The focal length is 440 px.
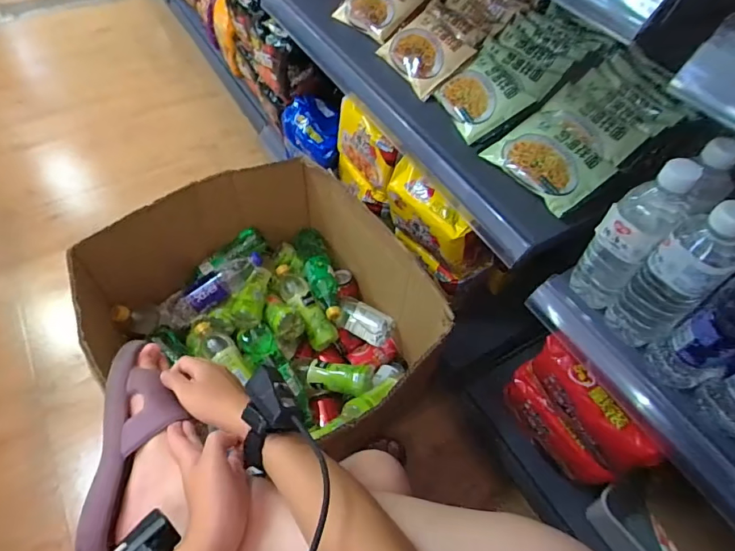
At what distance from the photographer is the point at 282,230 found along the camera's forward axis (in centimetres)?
106.7

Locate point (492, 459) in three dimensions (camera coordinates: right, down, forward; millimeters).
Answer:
(260, 384, 924)

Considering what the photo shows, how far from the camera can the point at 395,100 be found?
0.861m

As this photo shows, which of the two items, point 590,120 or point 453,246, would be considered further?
point 453,246

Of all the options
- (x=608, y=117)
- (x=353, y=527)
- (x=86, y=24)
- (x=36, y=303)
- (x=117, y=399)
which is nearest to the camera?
(x=353, y=527)

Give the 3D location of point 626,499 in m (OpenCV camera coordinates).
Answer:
(0.391, 0.337, 0.669)

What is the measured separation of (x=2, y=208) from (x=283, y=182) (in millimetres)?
934

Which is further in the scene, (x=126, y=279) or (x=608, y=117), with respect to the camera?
(x=126, y=279)

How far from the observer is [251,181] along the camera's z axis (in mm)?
916

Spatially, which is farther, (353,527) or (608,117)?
(608,117)

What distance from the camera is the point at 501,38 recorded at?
825 millimetres

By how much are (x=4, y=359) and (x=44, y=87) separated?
3.829 feet

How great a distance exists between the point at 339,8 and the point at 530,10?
0.399 metres

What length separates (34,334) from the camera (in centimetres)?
106.8

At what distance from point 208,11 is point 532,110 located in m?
1.286

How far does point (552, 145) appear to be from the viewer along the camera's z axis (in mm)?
692

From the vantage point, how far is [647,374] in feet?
1.818

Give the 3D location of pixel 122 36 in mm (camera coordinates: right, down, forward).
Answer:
(-1016, -993, 1839)

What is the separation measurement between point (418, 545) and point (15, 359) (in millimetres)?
1078

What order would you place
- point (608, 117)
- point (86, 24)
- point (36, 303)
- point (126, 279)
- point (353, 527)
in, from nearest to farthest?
point (353, 527) < point (608, 117) < point (126, 279) < point (36, 303) < point (86, 24)

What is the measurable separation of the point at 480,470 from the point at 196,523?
0.739 meters

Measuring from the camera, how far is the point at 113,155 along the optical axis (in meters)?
1.512

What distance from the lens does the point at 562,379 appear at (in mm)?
640
